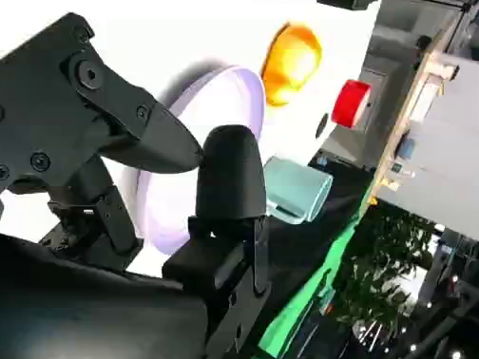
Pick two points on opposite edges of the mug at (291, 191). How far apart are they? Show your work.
Physical size ≈ 8.8 cm
Endpoints: (282, 220), (301, 165)
Size in pixels = √((301 - 282)² + (220 - 165)²) = 58 px
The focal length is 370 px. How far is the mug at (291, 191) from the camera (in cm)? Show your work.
Distance = focal length · physical size / size in pixels = 370 · 8.8 / 58 = 56.1 cm
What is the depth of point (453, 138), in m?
2.123
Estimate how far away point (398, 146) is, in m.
2.243
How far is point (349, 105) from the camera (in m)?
0.765
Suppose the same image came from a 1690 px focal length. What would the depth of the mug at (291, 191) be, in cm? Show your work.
Distance = focal length · physical size / size in pixels = 1690 · 8.8 / 58 = 256.4 cm
